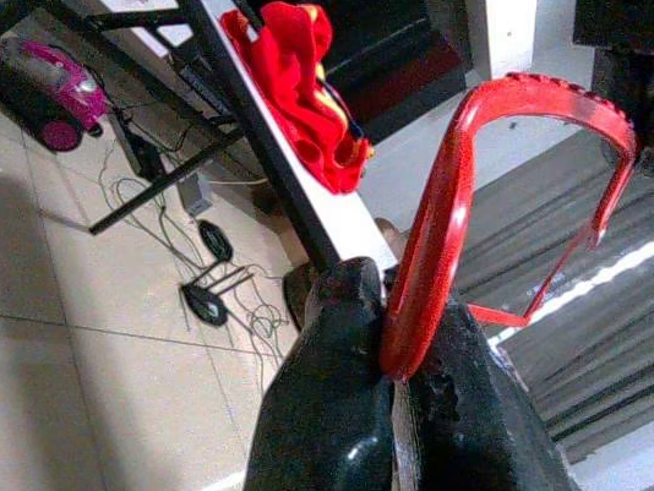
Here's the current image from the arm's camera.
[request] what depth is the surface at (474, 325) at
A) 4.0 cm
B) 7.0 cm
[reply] B
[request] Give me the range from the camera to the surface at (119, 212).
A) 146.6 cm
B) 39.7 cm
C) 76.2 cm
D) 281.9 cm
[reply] A
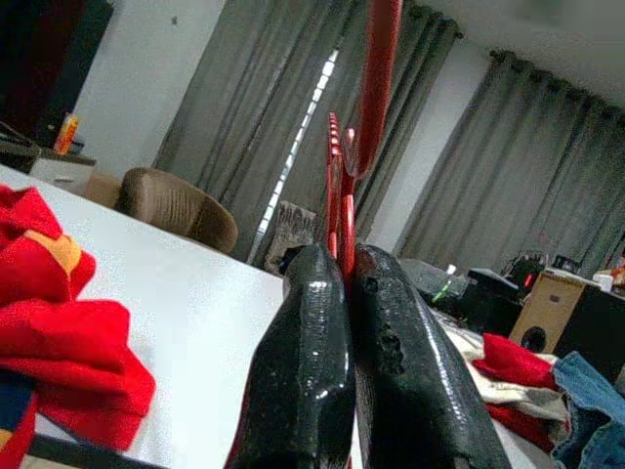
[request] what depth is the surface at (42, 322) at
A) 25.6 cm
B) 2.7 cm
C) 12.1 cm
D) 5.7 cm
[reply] A
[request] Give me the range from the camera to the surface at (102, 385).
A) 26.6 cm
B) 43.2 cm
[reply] A
